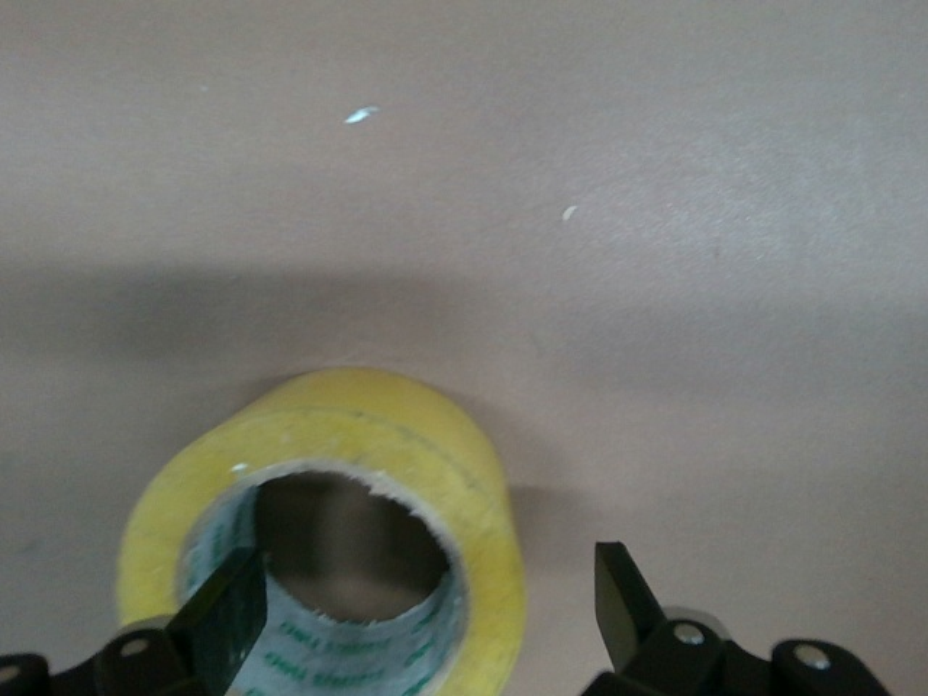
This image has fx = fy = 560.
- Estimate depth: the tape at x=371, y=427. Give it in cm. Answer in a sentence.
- The camera is 13.4 centimetres from the tape at x=371, y=427.
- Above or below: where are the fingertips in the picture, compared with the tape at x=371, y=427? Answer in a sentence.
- In the picture, the fingertips are below the tape at x=371, y=427.
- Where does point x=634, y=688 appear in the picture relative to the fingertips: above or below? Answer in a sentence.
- In the picture, point x=634, y=688 is below the fingertips.
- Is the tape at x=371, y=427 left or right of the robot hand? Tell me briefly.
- Confirmed: left.
